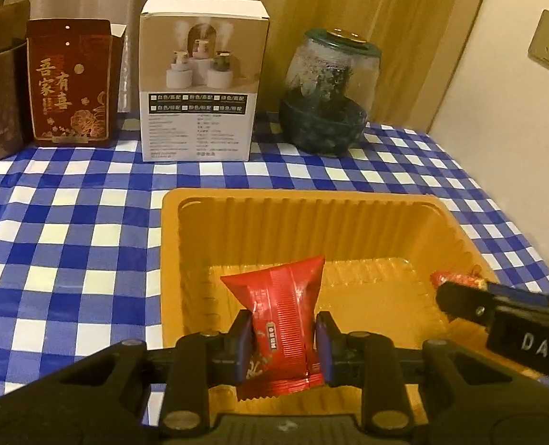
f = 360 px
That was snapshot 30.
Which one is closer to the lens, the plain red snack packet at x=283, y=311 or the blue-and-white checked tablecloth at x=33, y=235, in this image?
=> the plain red snack packet
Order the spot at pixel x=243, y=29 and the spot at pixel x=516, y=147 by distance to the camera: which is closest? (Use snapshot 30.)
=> the spot at pixel x=243, y=29
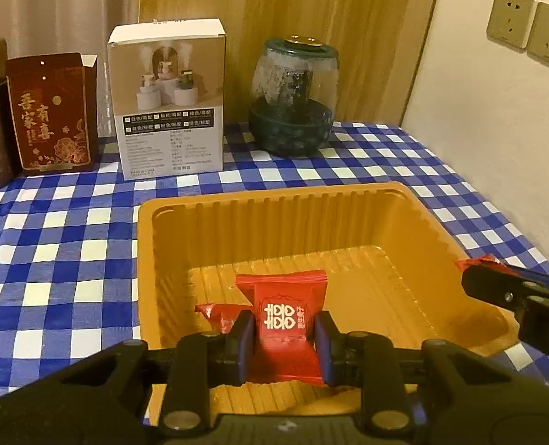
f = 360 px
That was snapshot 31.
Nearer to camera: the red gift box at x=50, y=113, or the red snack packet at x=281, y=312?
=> the red snack packet
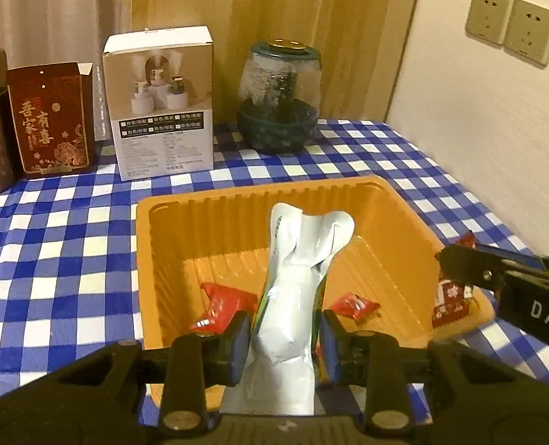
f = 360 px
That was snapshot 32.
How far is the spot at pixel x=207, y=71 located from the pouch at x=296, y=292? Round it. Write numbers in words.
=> thirteen inches
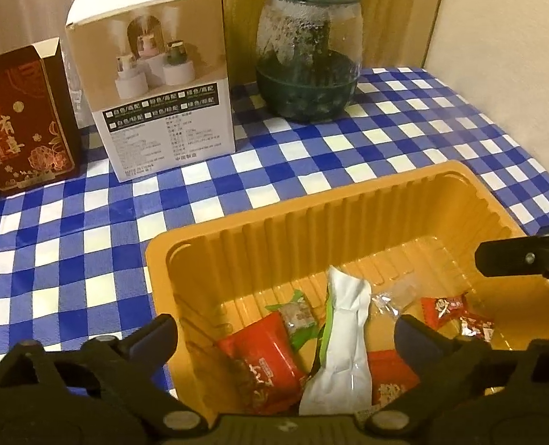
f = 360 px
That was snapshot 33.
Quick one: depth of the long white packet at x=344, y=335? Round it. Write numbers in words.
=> nine inches
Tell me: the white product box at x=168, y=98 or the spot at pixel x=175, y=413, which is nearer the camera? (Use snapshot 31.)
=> the spot at pixel x=175, y=413
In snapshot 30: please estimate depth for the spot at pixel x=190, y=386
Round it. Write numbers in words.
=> three inches
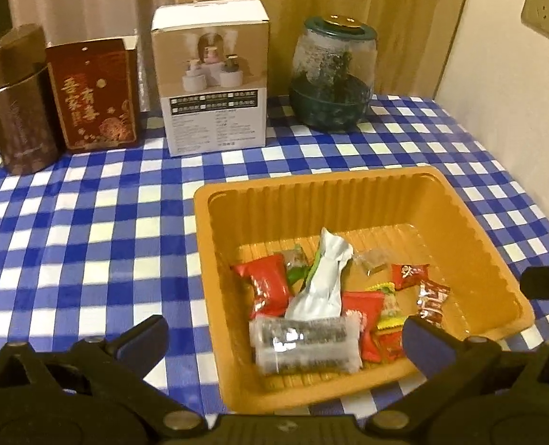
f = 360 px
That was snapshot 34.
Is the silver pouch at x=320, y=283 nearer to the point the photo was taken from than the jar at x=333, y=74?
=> yes
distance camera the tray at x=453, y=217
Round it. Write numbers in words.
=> fourteen inches
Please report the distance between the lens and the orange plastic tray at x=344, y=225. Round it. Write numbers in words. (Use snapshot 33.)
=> eleven inches
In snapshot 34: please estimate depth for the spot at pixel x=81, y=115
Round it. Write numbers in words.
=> sixteen inches
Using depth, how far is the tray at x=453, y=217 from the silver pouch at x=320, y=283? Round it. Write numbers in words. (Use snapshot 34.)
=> seven inches
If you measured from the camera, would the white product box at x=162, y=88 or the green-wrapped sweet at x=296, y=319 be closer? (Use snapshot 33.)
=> the green-wrapped sweet
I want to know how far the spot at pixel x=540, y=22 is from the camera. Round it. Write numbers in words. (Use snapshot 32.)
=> thirteen inches
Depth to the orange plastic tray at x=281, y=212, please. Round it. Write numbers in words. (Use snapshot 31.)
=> thirteen inches
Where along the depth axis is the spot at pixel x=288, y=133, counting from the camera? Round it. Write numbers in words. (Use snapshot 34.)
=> twenty inches
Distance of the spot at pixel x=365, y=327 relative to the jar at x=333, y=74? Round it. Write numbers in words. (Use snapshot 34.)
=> thirteen inches
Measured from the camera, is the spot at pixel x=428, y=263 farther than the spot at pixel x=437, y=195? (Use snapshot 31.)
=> no
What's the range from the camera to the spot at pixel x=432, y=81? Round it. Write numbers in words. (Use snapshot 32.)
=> twenty-three inches
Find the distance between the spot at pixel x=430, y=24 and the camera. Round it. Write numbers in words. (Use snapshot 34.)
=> twenty-one inches
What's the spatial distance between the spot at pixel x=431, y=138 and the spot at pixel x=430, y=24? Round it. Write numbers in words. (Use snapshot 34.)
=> nine inches
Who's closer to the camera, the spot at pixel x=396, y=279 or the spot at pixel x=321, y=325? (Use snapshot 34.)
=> the spot at pixel x=321, y=325
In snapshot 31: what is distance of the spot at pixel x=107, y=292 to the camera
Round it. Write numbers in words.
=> twelve inches
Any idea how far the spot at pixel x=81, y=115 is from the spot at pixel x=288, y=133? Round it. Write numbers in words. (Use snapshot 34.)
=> twelve inches
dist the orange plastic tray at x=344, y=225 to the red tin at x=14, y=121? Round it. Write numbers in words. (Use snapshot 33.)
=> thirteen inches
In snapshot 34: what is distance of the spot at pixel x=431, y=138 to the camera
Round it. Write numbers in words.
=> twenty-two inches
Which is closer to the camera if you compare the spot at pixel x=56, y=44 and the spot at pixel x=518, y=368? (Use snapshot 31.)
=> the spot at pixel x=518, y=368
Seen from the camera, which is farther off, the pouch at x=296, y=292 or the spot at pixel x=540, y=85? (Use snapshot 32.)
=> the spot at pixel x=540, y=85
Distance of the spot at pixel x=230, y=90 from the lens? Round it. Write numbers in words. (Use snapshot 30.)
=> fifteen inches
